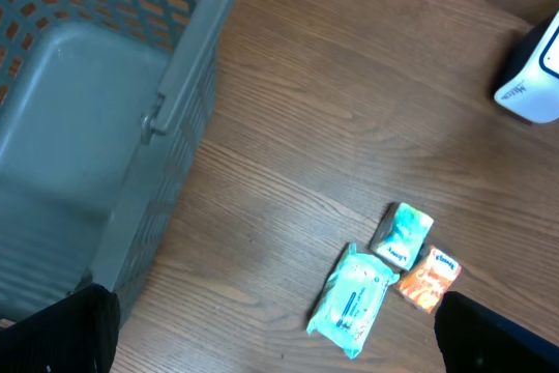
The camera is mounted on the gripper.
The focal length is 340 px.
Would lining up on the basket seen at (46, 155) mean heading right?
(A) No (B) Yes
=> A
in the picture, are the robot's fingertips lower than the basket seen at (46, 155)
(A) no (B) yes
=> B
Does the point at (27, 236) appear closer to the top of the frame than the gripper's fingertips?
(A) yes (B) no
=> A
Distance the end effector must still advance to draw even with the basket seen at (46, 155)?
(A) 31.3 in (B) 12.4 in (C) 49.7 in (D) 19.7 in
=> B
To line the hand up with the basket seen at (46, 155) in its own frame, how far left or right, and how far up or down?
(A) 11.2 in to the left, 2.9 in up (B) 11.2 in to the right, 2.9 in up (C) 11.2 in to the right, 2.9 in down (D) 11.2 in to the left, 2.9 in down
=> D
